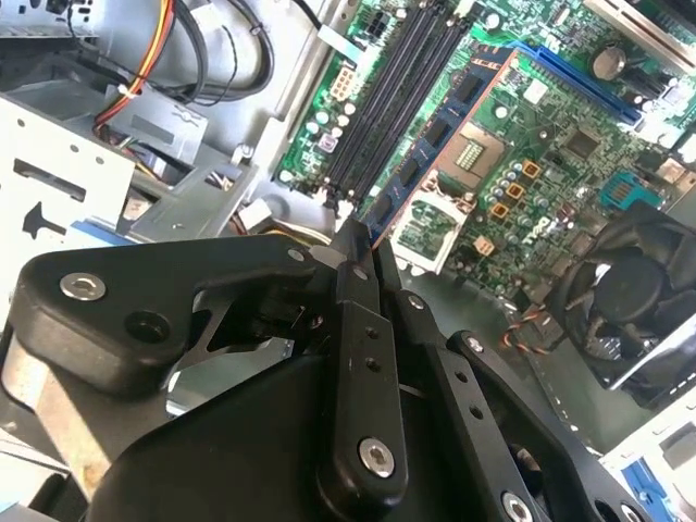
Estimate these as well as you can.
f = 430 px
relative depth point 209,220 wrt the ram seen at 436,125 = 8.2cm.
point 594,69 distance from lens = 28.0cm.
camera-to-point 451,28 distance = 26.9cm.
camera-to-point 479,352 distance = 11.0cm.
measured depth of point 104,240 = 18.0cm.
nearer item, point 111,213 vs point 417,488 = Point 417,488.
